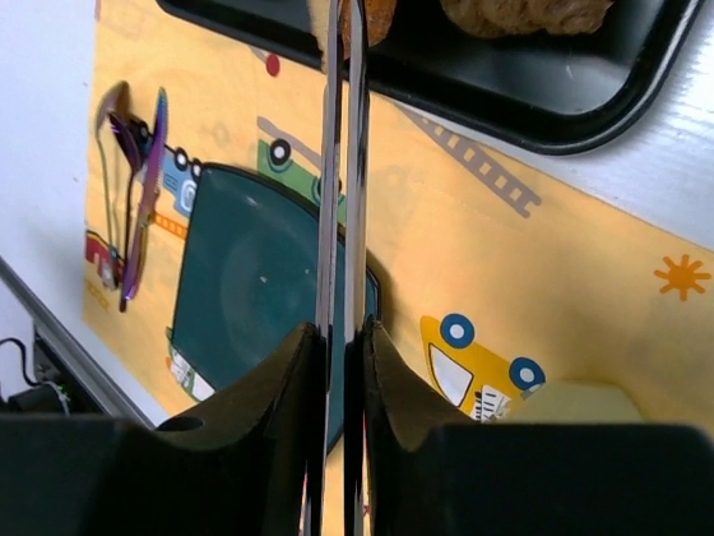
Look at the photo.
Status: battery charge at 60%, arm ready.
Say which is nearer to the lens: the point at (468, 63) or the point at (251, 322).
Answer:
the point at (468, 63)
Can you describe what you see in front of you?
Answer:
I see a pale orange mat printed with cartoon vehicles, lying on a white surface. A dark teal plate and some shiny cutlery rest on it, and a black tray holding brown, bread-like items is at the top. My two long metal gripper fingers reach up the middle of the view toward the tray.
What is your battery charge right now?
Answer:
My battery charge is at 60%.
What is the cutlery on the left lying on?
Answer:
The printed orange mat.
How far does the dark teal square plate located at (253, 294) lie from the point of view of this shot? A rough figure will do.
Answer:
14 inches, roughly.
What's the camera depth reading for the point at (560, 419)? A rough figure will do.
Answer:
Roughly 8 inches.
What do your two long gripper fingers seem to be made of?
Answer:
They seem to be made of shiny metal.
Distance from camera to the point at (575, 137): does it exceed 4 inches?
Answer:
Yes
